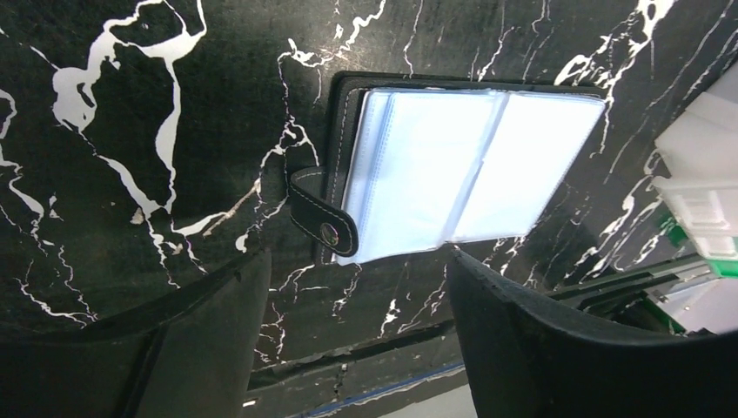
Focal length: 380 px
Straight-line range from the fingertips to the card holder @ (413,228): 6.6 centimetres.
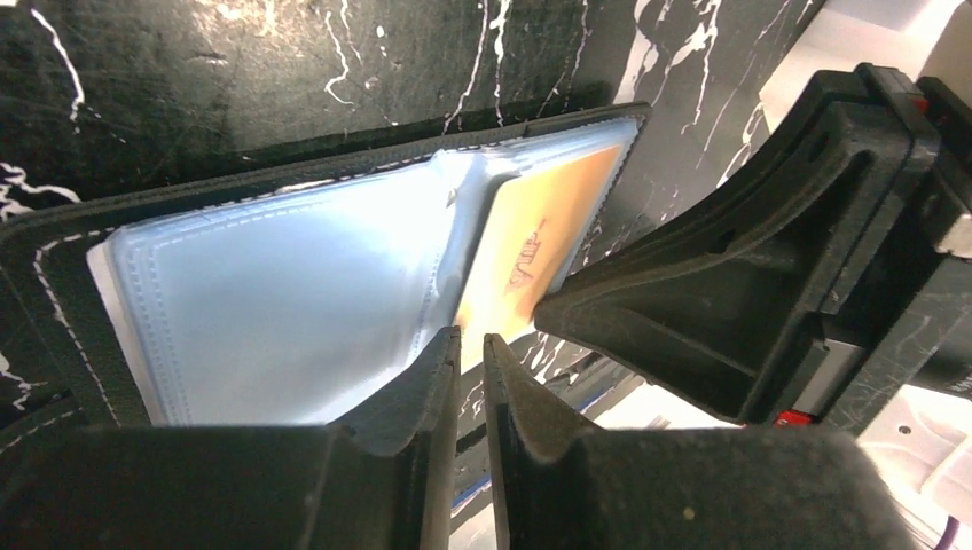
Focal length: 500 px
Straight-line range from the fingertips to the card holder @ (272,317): 6.2 centimetres.
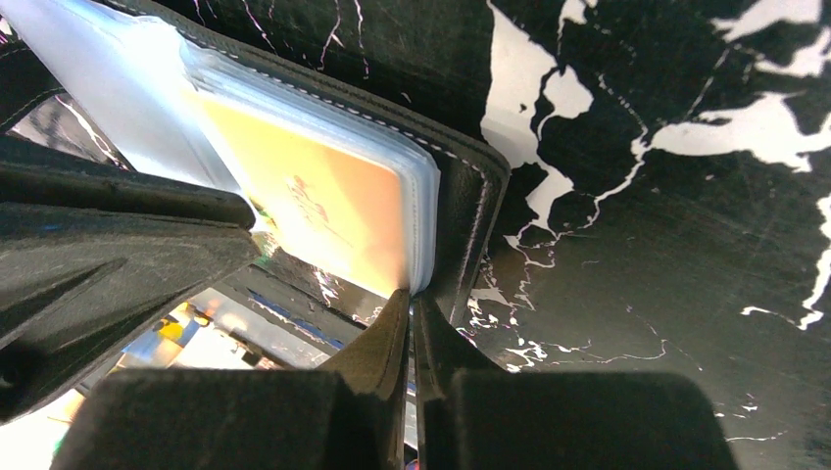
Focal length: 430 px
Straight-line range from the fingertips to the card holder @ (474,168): 7.9 centimetres.
